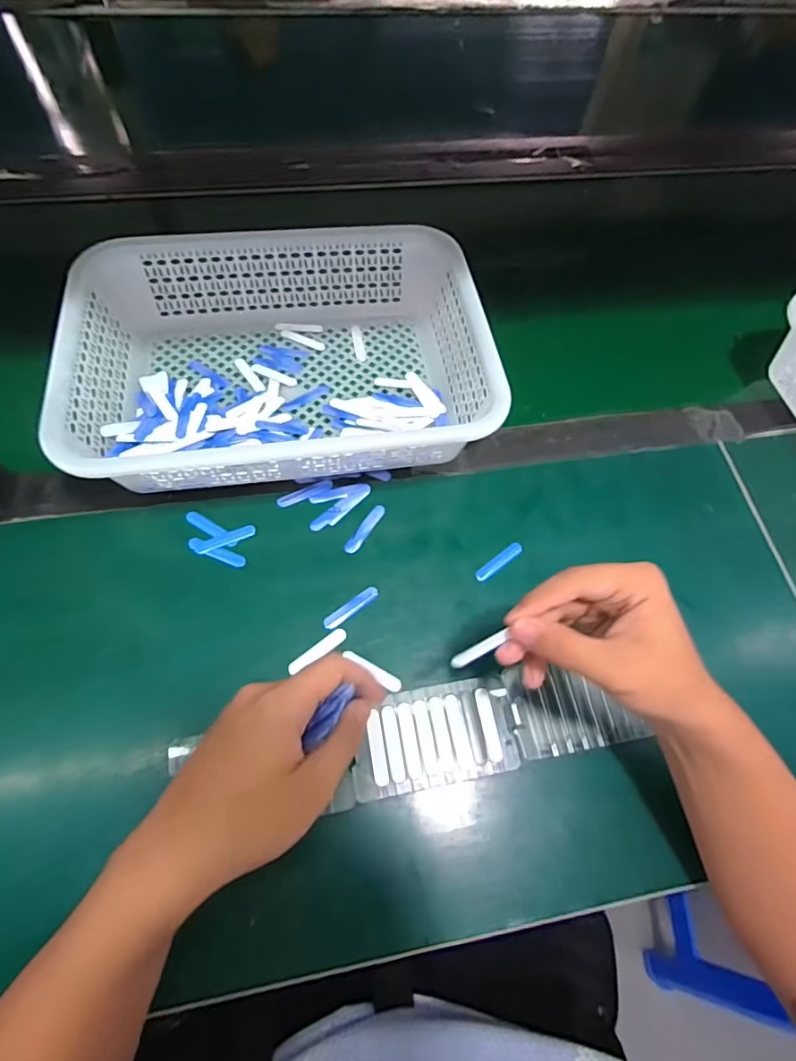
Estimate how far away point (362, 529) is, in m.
0.449
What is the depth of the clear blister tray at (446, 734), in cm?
38.0
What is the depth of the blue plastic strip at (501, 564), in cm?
44.8
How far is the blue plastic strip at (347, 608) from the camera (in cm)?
42.0
